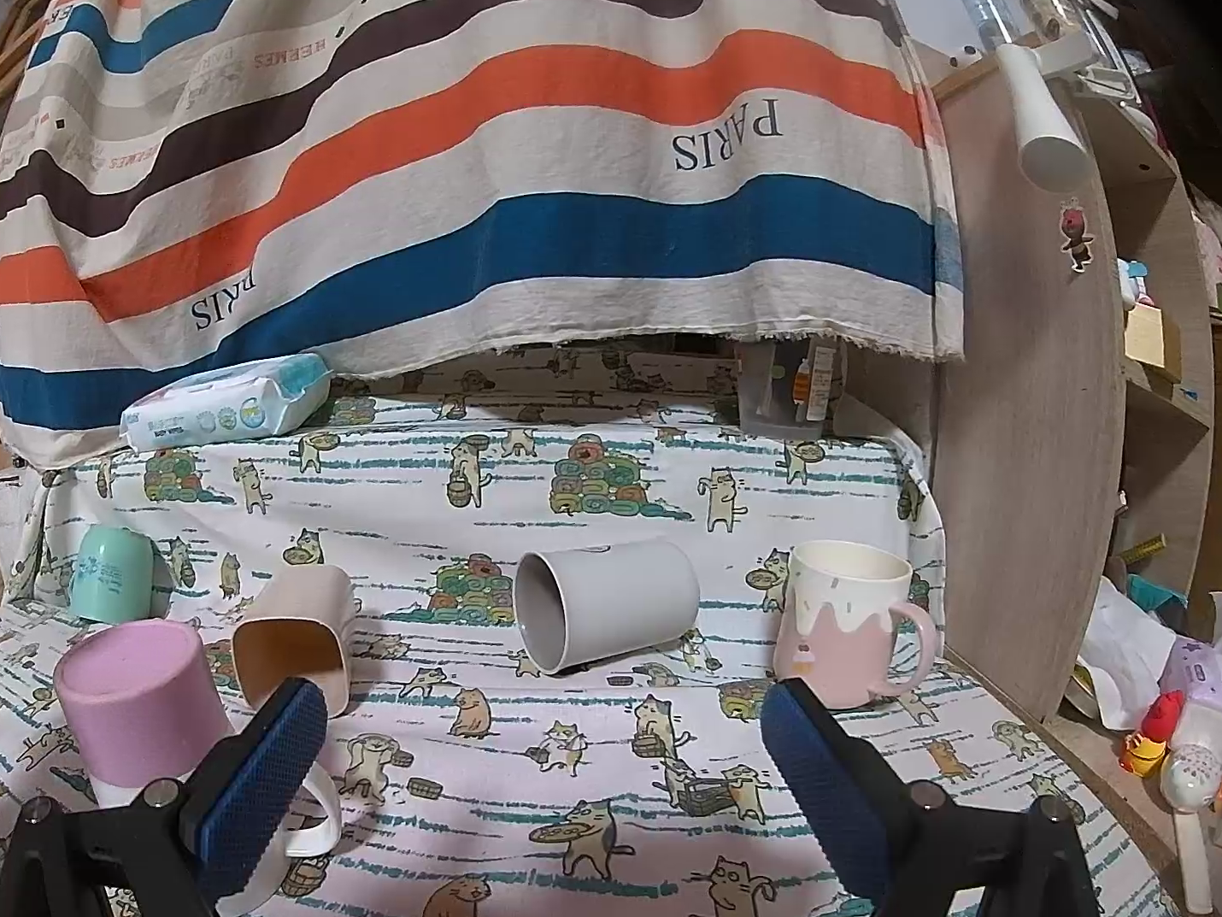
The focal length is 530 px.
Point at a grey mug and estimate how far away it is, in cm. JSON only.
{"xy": [605, 608], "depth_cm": 32.1}
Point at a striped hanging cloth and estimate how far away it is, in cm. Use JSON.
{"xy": [460, 167], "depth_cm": 34.6}
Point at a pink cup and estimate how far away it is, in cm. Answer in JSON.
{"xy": [135, 706], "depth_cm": 11.4}
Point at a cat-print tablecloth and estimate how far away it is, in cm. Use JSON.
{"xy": [545, 808], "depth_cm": 22.3}
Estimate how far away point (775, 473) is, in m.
0.391
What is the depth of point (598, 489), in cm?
40.3
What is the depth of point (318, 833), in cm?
18.3
